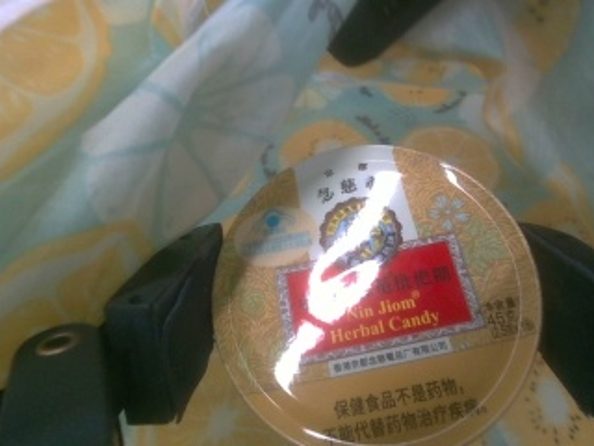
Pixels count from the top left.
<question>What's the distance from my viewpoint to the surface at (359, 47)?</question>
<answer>11.1cm</answer>
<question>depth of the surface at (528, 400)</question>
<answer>13.7cm</answer>
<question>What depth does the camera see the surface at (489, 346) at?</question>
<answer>6.8cm</answer>
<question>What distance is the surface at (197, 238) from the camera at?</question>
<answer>8.6cm</answer>
